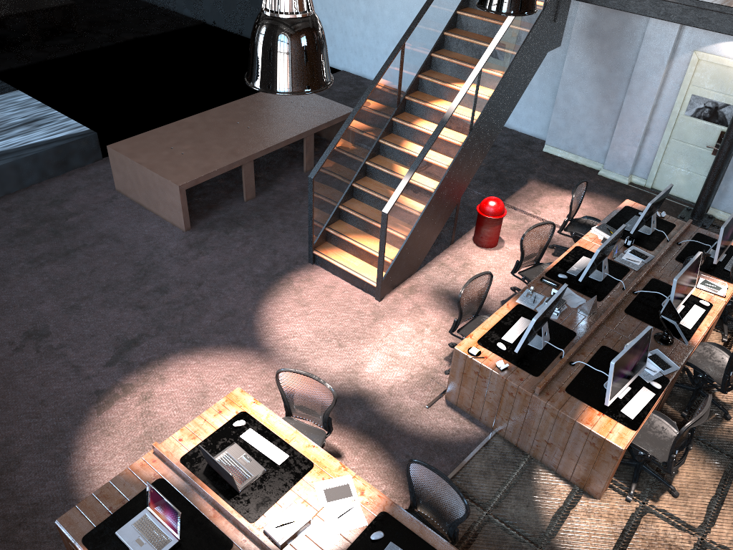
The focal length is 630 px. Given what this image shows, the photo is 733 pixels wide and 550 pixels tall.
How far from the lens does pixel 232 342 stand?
7.13 meters

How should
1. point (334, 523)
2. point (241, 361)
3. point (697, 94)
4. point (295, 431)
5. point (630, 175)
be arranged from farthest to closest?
point (630, 175)
point (697, 94)
point (241, 361)
point (295, 431)
point (334, 523)

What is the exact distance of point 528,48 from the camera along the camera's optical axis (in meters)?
8.15

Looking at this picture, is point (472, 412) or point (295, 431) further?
point (472, 412)

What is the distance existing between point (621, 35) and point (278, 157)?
5759 mm

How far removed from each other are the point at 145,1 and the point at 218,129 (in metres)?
4.55

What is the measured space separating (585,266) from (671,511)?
110 inches

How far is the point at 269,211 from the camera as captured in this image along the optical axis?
9.35 m

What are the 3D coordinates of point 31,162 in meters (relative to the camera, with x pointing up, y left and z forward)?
(1.67, 4.98, 9.42)

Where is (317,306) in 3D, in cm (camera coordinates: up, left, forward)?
(-38, 60, 771)

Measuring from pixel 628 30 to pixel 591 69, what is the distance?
82cm

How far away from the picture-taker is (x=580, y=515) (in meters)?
5.64

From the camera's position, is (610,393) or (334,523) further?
(610,393)

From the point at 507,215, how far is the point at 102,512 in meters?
6.96

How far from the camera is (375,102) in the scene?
800cm

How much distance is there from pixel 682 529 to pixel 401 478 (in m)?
2.50

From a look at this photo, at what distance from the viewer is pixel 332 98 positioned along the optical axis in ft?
42.2

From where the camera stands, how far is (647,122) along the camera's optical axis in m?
10.00

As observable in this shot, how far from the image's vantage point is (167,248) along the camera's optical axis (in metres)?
8.47

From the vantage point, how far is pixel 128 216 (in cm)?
904

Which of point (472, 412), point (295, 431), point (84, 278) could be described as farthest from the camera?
point (84, 278)

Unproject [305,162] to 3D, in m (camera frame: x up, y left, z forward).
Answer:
(1.82, 0.99, 10.22)

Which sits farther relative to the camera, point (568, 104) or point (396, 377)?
point (568, 104)
